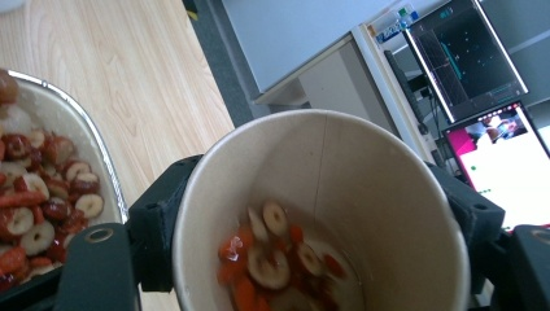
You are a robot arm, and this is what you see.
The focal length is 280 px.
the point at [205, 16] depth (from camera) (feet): 5.5
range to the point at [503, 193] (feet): 4.7
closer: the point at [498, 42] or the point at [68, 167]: point at [68, 167]
